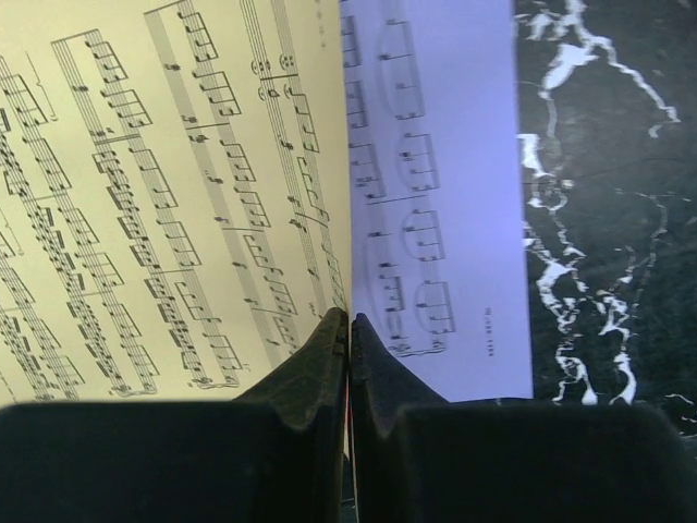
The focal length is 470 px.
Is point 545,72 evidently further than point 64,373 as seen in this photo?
No

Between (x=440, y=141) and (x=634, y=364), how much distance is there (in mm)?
139

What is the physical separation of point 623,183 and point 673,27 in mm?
56

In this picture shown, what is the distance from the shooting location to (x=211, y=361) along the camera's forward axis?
0.781 ft

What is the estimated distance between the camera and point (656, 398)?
221 mm

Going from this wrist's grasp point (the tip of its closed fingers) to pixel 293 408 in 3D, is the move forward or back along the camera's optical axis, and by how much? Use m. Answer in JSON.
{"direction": "back", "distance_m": 0.074}

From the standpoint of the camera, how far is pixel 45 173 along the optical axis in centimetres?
20.6

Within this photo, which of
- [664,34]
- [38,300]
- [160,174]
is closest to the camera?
[664,34]

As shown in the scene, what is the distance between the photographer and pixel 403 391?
0.275 feet

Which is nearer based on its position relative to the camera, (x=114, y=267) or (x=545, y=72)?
(x=545, y=72)

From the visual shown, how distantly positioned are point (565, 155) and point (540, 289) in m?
0.058

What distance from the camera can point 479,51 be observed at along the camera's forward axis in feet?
0.559

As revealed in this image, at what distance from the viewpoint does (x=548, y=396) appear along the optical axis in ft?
0.739

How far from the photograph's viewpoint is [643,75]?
16.8 cm

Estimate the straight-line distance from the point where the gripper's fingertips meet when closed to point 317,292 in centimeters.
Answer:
7.0

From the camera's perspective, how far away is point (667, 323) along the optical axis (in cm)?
20.5

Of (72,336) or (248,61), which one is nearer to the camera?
(248,61)

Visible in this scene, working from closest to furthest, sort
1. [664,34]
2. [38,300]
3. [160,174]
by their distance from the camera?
1. [664,34]
2. [160,174]
3. [38,300]

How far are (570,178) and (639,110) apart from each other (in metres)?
0.033

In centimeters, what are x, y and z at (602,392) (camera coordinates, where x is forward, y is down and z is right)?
(22.2, 6.3, 12.2)

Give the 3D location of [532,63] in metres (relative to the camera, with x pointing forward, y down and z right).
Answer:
(0.170, -0.072, 0.067)

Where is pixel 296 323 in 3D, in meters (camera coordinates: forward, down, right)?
(0.225, 0.029, -0.024)

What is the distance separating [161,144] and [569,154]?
0.538ft

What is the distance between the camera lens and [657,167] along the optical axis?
7.09 inches

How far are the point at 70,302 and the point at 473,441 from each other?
0.809 feet

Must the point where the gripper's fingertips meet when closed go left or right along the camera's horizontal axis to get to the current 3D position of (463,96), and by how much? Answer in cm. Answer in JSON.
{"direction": "right", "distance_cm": 4.4}

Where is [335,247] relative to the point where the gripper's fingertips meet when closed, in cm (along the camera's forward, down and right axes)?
(5.8, -2.5, -0.5)
